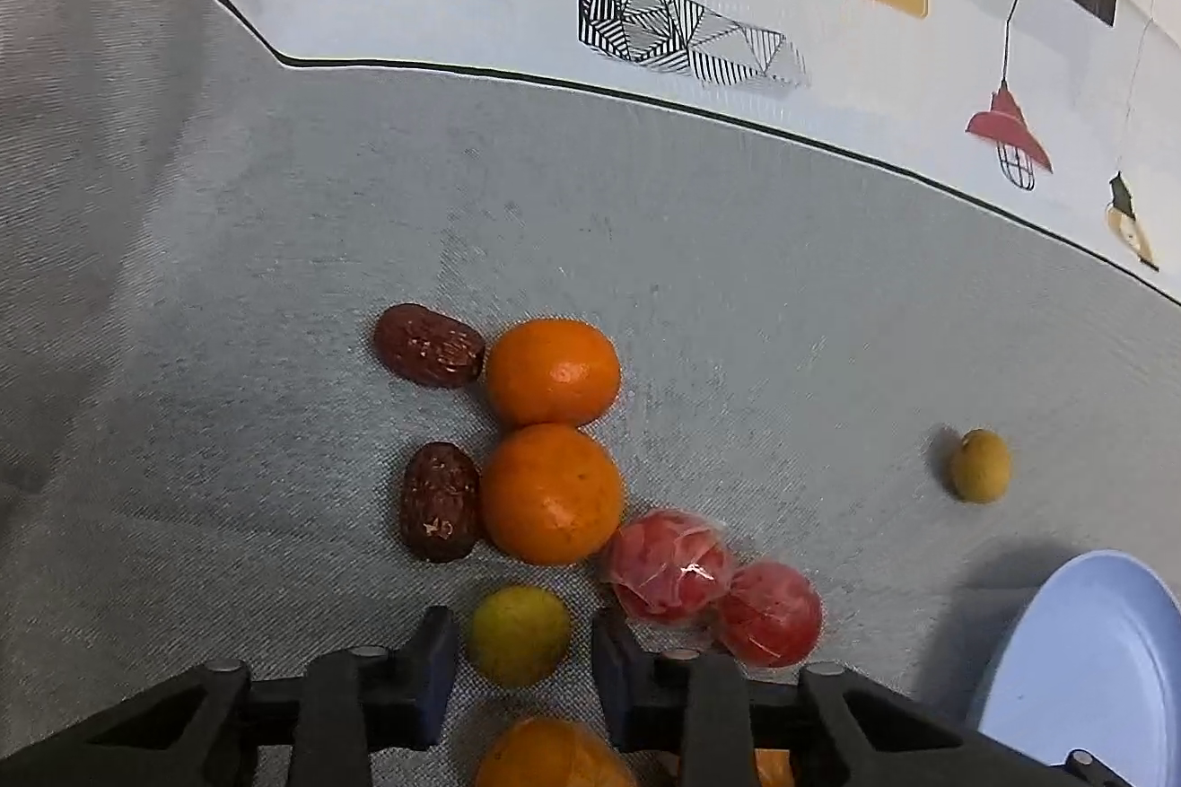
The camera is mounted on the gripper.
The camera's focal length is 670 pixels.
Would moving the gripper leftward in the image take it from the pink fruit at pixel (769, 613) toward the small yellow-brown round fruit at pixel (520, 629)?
Yes
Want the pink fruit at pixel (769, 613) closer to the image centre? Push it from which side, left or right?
Right
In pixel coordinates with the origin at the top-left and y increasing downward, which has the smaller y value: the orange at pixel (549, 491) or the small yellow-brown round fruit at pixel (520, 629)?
The orange
